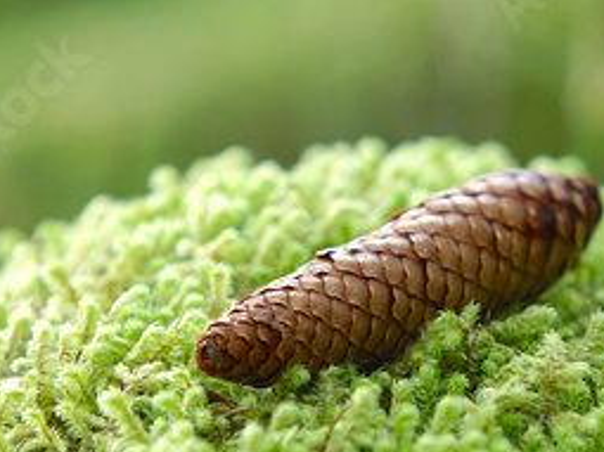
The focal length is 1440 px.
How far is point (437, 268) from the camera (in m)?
0.35
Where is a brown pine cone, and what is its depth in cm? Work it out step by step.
Position in the image: (406, 278)
Edges: (197, 363), (595, 197)
Span in pixels = √((595 - 197)² + (363 - 197)²) = 431 px
Physical span ≈ 10.5 cm
Distance from the camera = focal length × physical span / span in pixels = 1440 × 10.5 / 431 = 35.1 cm
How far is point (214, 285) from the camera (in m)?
0.36
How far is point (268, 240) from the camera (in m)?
0.38
